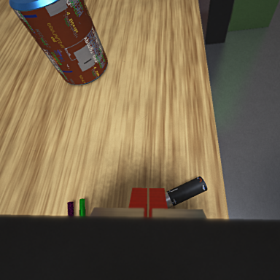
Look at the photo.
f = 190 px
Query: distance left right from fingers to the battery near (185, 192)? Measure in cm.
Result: right by 3.3 cm
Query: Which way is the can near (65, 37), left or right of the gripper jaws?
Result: left
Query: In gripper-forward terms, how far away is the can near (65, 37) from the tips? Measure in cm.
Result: 14.5 cm
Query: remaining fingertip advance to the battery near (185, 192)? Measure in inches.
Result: 2.8 in
